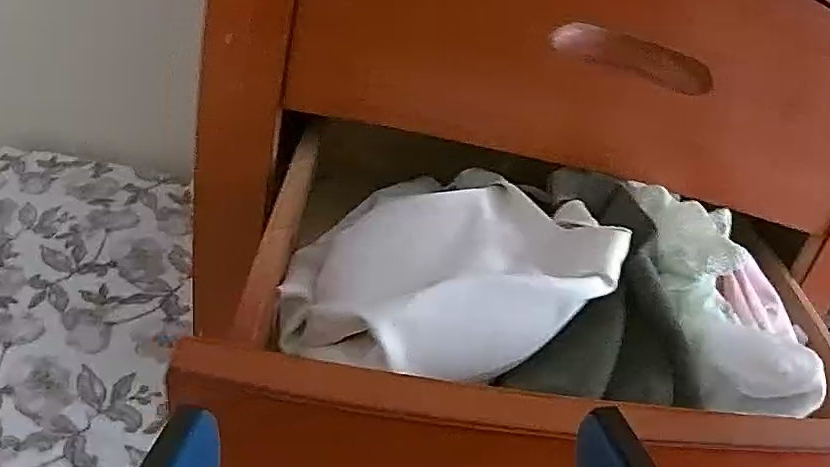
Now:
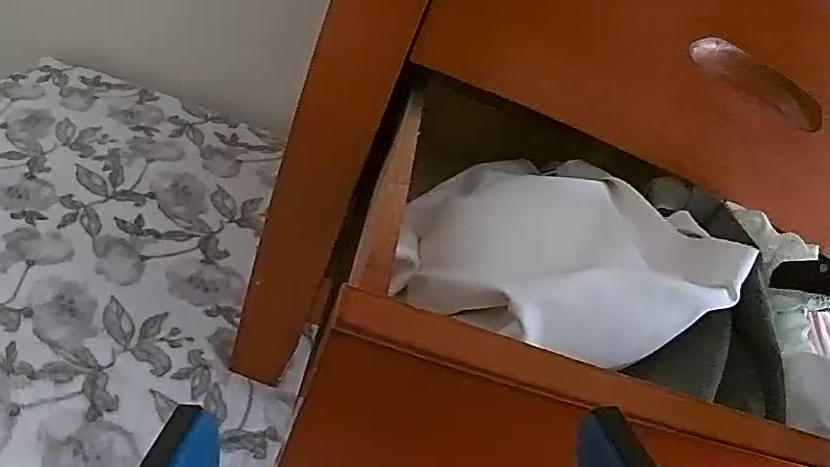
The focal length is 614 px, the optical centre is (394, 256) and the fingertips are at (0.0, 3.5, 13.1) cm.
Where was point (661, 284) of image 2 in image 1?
[520, 284]
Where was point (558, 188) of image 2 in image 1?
[433, 205]
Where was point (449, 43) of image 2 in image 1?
[317, 84]
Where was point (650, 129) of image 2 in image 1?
[531, 126]
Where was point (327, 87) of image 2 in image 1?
[214, 149]
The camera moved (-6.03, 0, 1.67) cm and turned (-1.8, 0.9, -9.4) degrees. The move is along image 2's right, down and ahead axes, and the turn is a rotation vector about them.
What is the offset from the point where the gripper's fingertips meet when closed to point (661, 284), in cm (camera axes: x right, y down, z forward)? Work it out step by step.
Same point in image 1: (520, 284)
Lens distortion: too large to triangulate
Depth ≈ 22.6 cm
Right of the camera ≈ 10.5 cm
Down from the camera ≈ 1.1 cm
Offset = (right, down, depth) - fingertips = (10.5, 1.1, 22.6) - (0.0, 3.5, 13.1) = (10.5, -2.4, 9.5) cm
Between the fingers? no
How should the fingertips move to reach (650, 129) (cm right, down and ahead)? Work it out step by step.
Same point in image 1: (531, 126)
Lens distortion: too large to triangulate
Depth ≈ 31.5 cm
Right of the camera ≈ 14.3 cm
Down from the camera ≈ -7.0 cm
Offset = (right, down, depth) - fingertips = (14.3, -7.0, 31.5) - (0.0, 3.5, 13.1) = (14.3, -10.5, 18.4) cm
Between the fingers? no
